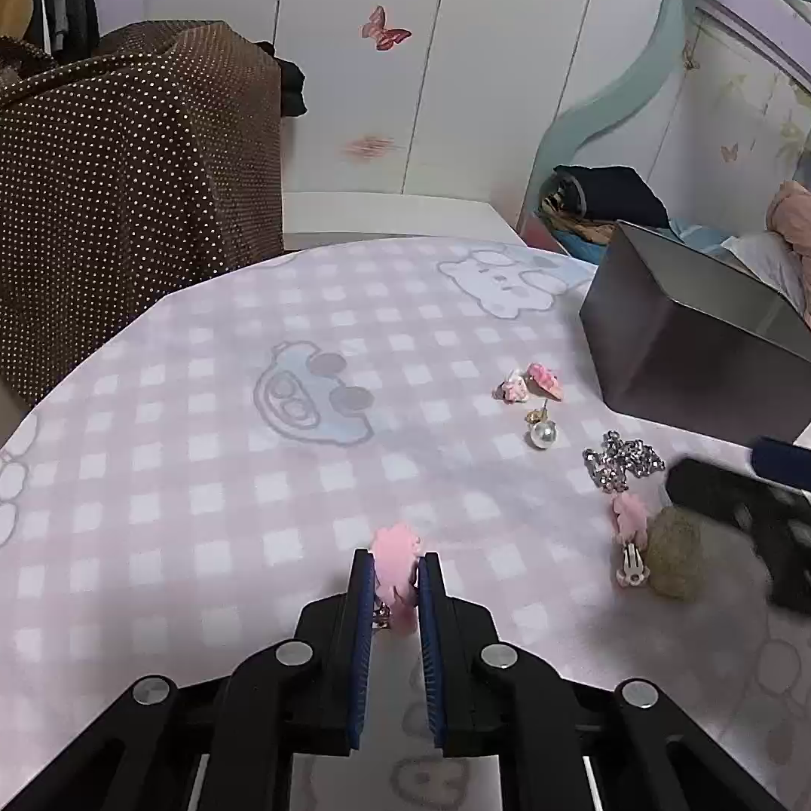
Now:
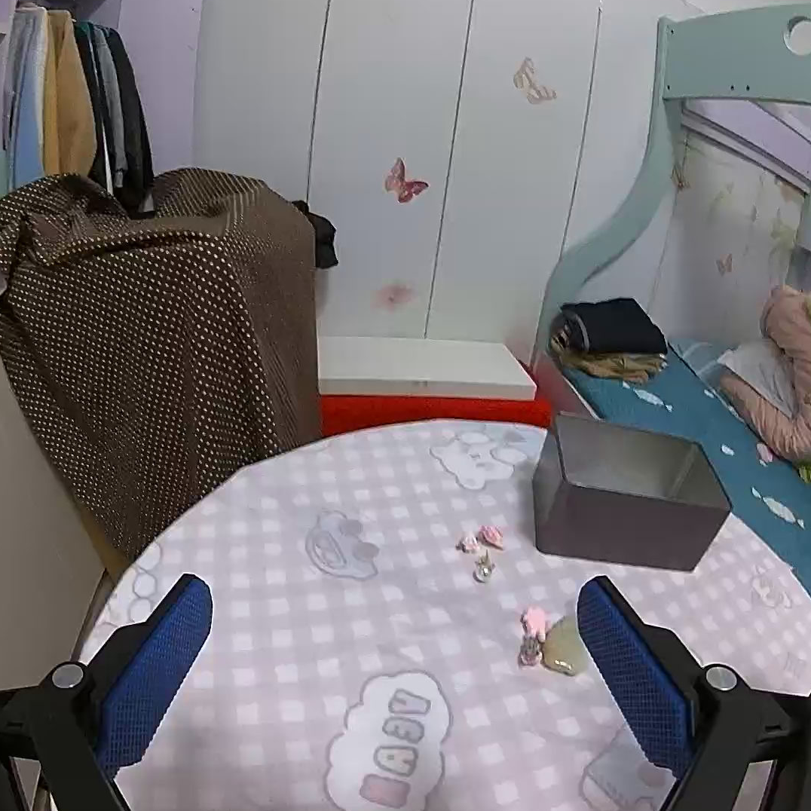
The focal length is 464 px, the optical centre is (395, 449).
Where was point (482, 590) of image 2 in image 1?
[542, 463]
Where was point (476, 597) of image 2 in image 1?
[535, 474]
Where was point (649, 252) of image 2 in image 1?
[651, 126]
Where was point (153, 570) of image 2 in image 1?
[24, 455]
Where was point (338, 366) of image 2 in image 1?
[304, 220]
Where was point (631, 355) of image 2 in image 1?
[631, 225]
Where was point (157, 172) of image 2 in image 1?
[104, 33]
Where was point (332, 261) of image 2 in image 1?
[300, 109]
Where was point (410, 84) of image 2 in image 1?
out of view
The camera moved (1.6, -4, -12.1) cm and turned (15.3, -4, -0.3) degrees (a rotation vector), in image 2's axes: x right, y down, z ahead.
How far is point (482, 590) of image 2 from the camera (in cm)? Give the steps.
Same point in image 1: (542, 463)
Lens distortion: small
Corrected for the turn = (542, 463) rotated by (-15.3, 4, 0.3) degrees = (586, 594)
Disparity in x = 586 - 482 = 104 px
Pixels from centre = 586 - 395 = 191 px
Depth = (focal length * move right - pixels from centre * move ahead) / disparity = (464 * 1.6 - 191 * (-12.1)) / 104 = (742.4 - (-2311.1)) / 104 = 3053.5 / 104 = 29.4 cm
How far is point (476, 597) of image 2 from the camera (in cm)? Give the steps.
Same point in image 1: (535, 474)
Lens distortion: small
Corrected for the turn = (535, 474) rotated by (-15.3, 4, 0.3) degrees = (579, 606)
Disparity in x = 579 - 476 = 103 px
Pixels from centre = 579 - 395 = 184 px
Depth = (focal length * move right - pixels from centre * move ahead) / disparity = (464 * 1.6 - 184 * (-12.1)) / 103 = (742.4 - (-2226.4)) / 103 = 2968.8 / 103 = 28.8 cm
